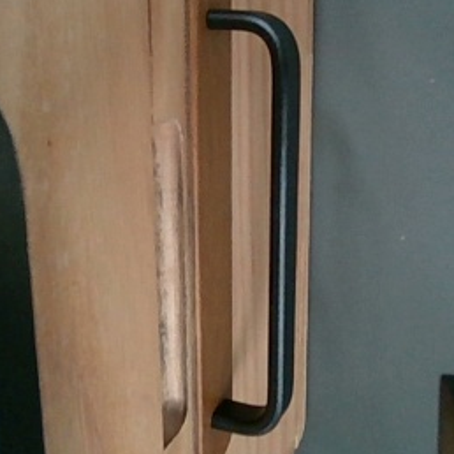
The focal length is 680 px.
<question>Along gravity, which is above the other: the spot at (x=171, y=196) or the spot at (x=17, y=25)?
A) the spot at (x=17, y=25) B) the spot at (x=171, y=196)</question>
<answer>A</answer>
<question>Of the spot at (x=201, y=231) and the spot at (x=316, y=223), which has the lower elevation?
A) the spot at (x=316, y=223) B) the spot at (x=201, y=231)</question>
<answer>A</answer>
